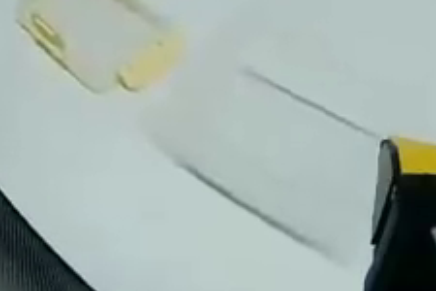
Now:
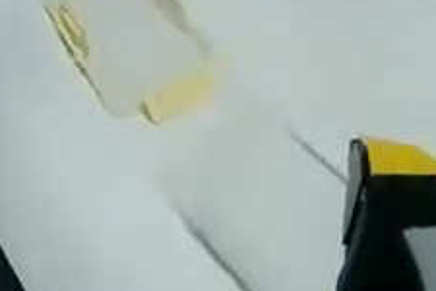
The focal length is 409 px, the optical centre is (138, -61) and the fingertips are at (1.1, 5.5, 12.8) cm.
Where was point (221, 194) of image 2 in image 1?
[202, 133]
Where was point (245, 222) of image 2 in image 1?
[228, 150]
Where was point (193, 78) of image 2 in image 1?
[154, 48]
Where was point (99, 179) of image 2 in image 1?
[95, 145]
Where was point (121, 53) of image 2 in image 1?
[94, 42]
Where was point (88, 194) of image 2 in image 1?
[88, 159]
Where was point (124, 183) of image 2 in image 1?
[117, 142]
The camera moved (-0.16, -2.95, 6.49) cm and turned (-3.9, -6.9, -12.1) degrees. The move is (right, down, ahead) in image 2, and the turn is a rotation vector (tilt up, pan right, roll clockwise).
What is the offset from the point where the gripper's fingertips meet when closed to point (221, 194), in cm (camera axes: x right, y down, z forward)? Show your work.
Same point in image 1: (202, 133)
Lens distortion: too large to triangulate
Depth by eye ≈ 24.3 cm
Right of the camera ≈ 5.9 cm
Down from the camera ≈ 17.9 cm
Offset = (right, down, depth) − fingertips = (5.9, 17.9, 24.3) − (1.1, 5.5, 12.8) = (4.8, 12.4, 11.5) cm
Would the fingertips close on that exact spot? no
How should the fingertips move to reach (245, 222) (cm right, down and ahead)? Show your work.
Same point in image 1: (228, 150)
Lens distortion: too large to triangulate
Depth by eye ≈ 22.4 cm
Right of the camera ≈ 7.3 cm
Down from the camera ≈ 19.3 cm
Offset = (right, down, depth) − fingertips = (7.3, 19.3, 22.4) − (1.1, 5.5, 12.8) = (6.2, 13.8, 9.6) cm
Would the fingertips close on that exact spot? no
